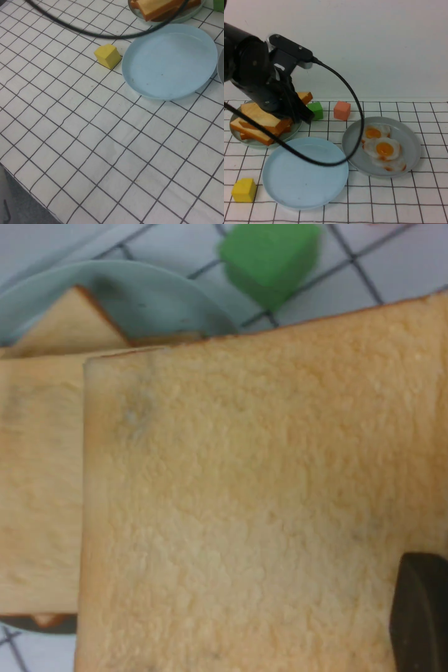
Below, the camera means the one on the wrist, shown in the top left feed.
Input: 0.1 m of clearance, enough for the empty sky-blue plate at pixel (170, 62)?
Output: no
